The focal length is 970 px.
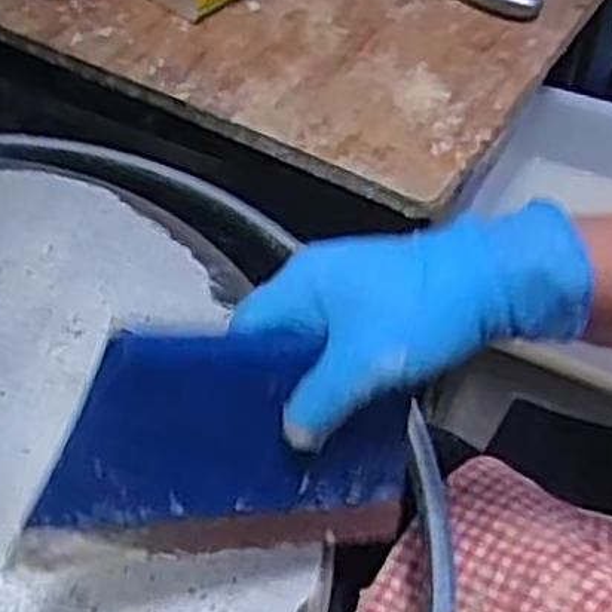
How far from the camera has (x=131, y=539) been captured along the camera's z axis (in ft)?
1.425

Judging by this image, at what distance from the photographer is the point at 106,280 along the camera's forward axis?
0.655m

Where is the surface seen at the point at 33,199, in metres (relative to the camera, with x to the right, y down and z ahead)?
(-0.201, -0.079, 0.699)

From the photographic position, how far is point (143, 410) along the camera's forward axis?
39.5 centimetres

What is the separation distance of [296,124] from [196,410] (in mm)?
436

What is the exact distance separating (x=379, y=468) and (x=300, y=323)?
0.103 metres

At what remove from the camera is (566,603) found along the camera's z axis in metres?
0.585

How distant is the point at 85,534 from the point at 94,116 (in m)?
0.762

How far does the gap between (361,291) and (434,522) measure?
0.221m

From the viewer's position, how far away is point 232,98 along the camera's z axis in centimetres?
80.2

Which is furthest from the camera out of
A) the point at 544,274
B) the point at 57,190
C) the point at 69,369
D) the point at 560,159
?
the point at 560,159

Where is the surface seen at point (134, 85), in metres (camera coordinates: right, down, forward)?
(-0.148, -0.191, 0.826)

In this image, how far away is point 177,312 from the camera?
2.103 feet

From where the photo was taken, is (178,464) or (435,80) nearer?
(178,464)

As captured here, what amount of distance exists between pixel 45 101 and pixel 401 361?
819 millimetres

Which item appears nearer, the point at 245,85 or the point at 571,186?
the point at 245,85

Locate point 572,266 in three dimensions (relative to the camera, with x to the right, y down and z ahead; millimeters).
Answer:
(104, -16, 400)

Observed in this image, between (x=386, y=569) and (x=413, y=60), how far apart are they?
433 millimetres

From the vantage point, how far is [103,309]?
0.640 metres

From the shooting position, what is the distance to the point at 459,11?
0.883 metres

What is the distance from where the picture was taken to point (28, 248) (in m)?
0.672

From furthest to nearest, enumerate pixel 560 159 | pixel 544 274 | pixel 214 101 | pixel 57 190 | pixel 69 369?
pixel 560 159, pixel 214 101, pixel 57 190, pixel 69 369, pixel 544 274
